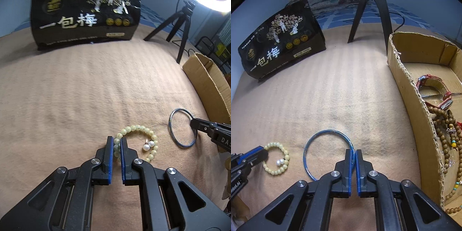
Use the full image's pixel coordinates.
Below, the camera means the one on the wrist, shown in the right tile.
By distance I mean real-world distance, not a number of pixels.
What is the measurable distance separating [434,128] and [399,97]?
0.299ft

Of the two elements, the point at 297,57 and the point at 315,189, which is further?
the point at 297,57

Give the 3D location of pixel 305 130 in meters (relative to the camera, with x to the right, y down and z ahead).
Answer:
(-0.060, 0.021, 0.150)

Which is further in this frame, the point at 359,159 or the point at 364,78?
the point at 364,78

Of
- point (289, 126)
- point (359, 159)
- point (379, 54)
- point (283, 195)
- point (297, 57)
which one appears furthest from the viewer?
point (297, 57)

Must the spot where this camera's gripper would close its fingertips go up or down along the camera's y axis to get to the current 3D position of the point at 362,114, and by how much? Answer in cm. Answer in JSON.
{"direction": "up", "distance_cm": 4.7}

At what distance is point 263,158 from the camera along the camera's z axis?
0.134 metres

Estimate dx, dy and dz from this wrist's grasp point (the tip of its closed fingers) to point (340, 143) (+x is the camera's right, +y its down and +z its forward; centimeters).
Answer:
(-1.5, -1.2, 0.6)

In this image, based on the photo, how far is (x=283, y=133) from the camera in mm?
156

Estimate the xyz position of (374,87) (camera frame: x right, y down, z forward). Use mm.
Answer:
(41, -43, 157)

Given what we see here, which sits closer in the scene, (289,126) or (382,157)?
(382,157)

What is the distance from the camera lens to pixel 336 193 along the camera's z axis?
0.061 meters

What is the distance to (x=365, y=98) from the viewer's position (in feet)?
0.494

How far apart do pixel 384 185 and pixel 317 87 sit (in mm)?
170

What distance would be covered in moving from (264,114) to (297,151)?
131 millimetres

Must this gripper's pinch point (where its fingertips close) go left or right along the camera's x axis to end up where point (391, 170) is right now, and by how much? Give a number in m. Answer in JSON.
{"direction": "right", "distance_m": 0.043}

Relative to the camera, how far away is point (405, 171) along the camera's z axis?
100mm

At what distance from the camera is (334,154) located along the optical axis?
127mm

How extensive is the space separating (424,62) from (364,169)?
0.694ft

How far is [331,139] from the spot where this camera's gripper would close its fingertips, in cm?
3.1

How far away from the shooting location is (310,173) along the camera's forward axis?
12.2 centimetres

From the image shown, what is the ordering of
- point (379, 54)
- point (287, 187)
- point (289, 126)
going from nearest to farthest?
point (287, 187)
point (289, 126)
point (379, 54)

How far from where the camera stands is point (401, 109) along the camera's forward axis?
132 mm

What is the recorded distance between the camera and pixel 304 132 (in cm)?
14.8

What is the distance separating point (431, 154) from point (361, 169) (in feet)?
0.195

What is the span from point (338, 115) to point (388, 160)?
0.087m

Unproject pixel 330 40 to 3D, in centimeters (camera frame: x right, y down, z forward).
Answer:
(-4.6, -21.3, 25.4)
